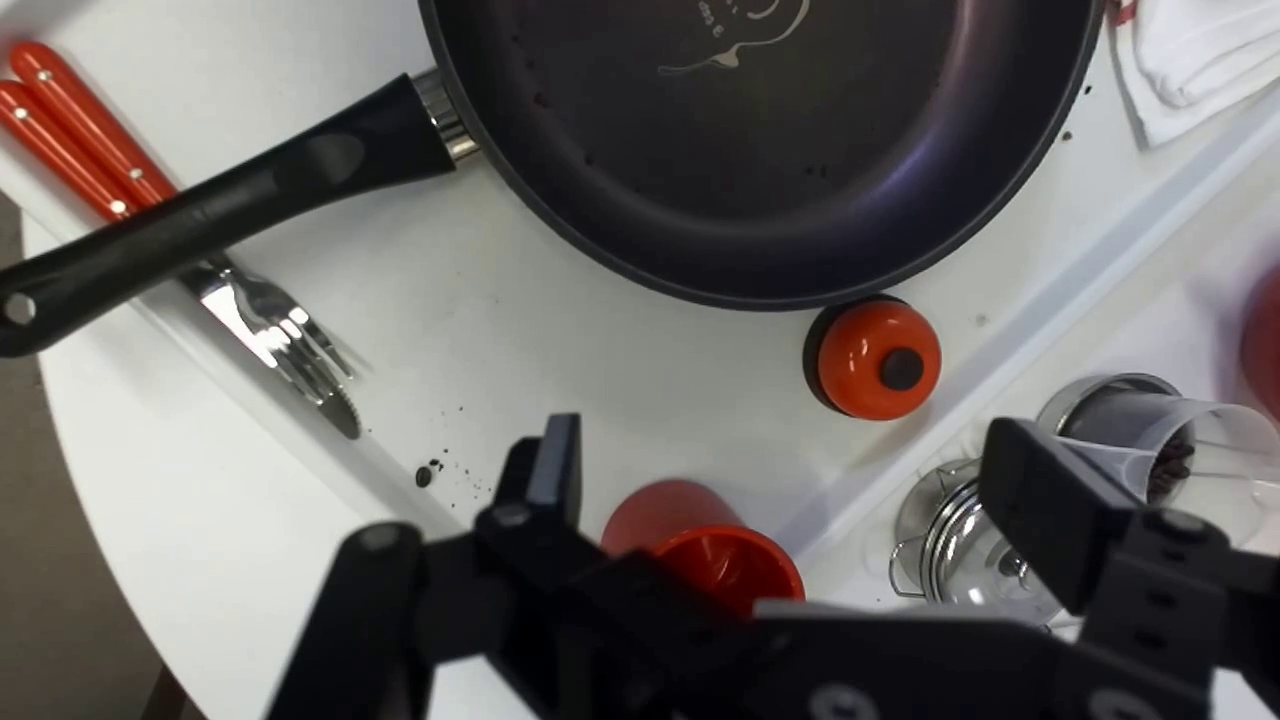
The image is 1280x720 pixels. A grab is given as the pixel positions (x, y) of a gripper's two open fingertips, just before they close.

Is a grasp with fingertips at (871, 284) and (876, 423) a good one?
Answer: Yes

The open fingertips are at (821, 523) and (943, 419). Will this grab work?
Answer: No

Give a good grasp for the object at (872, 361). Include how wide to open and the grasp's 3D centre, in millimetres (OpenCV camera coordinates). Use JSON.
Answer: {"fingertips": [[832, 426], [900, 282]], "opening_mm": 83, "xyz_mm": [118, -3, 386]}

